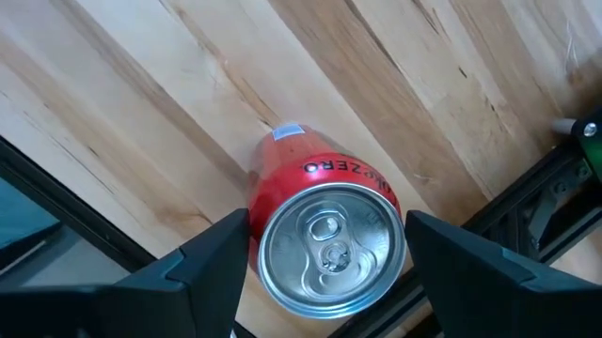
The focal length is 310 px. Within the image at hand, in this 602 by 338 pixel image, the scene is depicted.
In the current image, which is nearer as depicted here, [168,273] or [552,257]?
[168,273]

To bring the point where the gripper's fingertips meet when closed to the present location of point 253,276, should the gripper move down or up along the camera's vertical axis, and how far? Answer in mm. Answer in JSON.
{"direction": "down", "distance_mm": 67}

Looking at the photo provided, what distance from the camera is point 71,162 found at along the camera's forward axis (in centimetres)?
20.2

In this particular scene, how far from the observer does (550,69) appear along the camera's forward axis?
237 millimetres

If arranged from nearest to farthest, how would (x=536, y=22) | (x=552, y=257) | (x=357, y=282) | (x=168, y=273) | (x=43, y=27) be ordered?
(x=168, y=273) < (x=357, y=282) < (x=43, y=27) < (x=536, y=22) < (x=552, y=257)

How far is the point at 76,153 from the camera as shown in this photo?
0.201 metres

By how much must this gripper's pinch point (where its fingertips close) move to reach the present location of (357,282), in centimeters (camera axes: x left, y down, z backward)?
(-0.9, 2.3, -0.5)

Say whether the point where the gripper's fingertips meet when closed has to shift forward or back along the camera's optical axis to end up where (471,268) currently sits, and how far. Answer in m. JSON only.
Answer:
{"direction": "back", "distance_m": 0.038}

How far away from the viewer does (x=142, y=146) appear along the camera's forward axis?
0.676ft

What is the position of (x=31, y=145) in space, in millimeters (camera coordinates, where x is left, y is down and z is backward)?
(177, -15, -195)

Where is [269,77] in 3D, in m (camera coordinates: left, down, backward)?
(0.025, -0.062, -0.206)

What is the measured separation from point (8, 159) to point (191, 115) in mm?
118

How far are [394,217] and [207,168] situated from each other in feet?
0.486

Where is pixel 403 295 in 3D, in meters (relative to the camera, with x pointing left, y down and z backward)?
(-0.082, 0.106, -0.258)

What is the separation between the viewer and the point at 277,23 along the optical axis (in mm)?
198

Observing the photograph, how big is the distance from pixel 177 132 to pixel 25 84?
0.300 feet

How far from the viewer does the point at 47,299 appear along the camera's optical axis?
0.112 feet

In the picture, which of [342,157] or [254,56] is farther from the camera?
[254,56]

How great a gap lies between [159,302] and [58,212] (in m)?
0.215

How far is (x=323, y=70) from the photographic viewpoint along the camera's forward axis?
0.211 meters

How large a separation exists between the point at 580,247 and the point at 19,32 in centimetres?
46.8

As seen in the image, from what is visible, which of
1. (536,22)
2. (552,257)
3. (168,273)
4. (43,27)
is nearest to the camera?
(168,273)

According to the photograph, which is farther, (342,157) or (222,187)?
(222,187)

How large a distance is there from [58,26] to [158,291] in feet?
0.680

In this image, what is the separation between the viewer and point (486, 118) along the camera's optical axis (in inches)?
9.43

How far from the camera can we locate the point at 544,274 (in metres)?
0.062

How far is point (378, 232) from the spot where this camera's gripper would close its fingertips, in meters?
0.017
